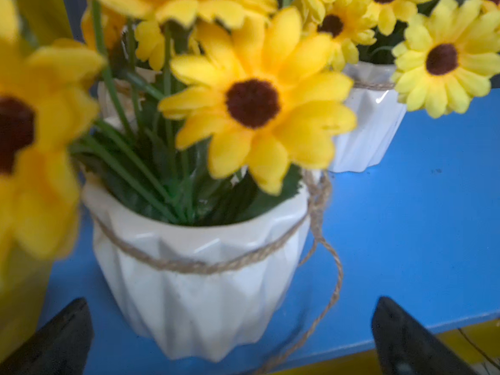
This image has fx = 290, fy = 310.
distance gripper fingertips→the small white ribbed sunflower pot @ [363, 145] in mm? Roughly is fine. Leave out the unit.

149

